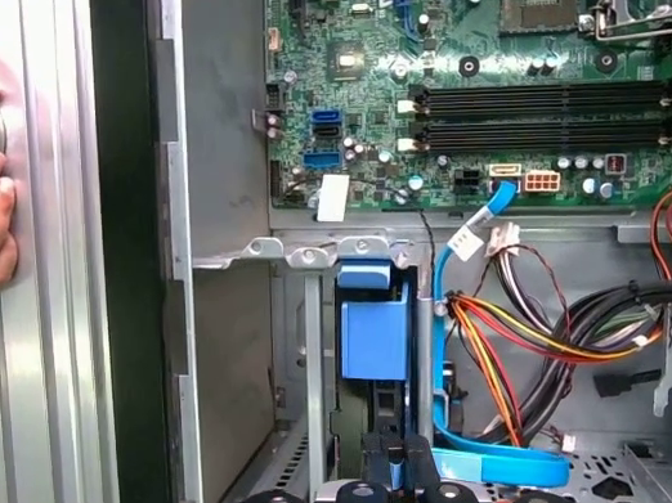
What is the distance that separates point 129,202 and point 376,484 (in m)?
0.113

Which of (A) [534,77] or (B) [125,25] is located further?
(A) [534,77]

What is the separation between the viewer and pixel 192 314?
0.563 feet

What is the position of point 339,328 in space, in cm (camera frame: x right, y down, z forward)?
(0.1, 2.6, 17.3)

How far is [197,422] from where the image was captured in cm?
17.4

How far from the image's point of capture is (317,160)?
12.16 inches

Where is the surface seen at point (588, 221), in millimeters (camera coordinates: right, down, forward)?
(150, -18, 293)

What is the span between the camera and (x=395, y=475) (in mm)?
144

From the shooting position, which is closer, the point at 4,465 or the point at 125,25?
the point at 125,25

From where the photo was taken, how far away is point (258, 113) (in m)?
0.303

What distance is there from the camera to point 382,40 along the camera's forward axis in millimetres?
299

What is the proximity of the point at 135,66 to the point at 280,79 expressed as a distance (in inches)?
6.35

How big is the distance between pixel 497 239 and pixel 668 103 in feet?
0.382

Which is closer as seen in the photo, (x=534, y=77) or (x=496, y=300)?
(x=534, y=77)

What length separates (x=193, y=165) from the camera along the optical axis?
0.763 feet

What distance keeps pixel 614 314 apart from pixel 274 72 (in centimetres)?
23.7

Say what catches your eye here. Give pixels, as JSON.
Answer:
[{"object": "blue data cable", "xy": [439, 338]}]

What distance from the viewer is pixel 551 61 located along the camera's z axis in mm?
275
